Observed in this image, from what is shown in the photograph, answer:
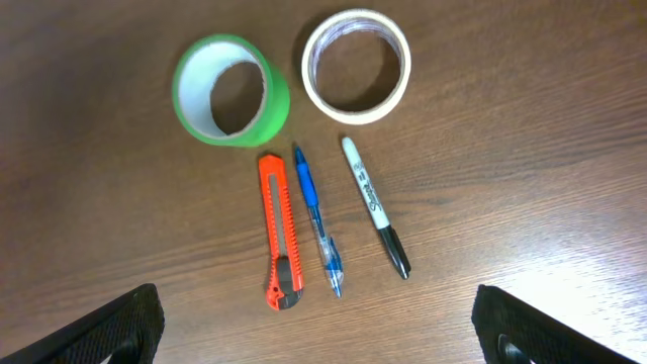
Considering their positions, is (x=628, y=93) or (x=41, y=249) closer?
(x=628, y=93)

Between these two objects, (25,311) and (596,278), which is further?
(25,311)

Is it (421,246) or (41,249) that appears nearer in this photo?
(421,246)

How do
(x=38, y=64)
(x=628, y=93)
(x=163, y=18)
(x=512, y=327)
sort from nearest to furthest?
(x=512, y=327)
(x=628, y=93)
(x=163, y=18)
(x=38, y=64)

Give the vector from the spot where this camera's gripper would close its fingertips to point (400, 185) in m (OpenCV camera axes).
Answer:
(0.072, -0.031, 0.199)

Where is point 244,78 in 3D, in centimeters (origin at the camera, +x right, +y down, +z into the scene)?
(-7.4, -9.9, 31.6)

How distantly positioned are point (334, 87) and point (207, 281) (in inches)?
9.12

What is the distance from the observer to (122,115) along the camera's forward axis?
1.130 ft

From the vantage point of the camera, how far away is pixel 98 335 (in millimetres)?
68

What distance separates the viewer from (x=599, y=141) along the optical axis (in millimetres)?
261

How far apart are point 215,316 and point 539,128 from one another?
349 millimetres

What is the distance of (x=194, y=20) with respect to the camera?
12.68 inches

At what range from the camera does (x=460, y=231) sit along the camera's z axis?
0.286 m

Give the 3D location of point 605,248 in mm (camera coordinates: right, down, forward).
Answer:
(232, 55, 265)

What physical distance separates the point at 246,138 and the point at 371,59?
13.1cm

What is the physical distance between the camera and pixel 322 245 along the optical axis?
30.4 cm

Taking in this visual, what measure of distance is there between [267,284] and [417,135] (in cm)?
20.1

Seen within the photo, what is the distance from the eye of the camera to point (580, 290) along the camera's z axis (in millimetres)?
271

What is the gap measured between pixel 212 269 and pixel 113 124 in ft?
0.613

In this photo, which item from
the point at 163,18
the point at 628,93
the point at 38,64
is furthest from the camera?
the point at 38,64

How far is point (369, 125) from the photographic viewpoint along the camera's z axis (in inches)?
11.64

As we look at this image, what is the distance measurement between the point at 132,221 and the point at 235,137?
0.175 m

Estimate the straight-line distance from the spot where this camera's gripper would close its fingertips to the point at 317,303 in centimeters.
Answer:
23.6

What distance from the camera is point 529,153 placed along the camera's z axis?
0.891 ft

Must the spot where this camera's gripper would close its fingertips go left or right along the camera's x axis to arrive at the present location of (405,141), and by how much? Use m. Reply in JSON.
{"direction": "right", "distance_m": 0.076}

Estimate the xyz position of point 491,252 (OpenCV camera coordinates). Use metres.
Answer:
(0.148, 0.062, 0.282)

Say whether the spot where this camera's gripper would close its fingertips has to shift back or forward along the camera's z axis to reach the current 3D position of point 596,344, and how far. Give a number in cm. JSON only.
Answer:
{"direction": "back", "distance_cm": 3.3}
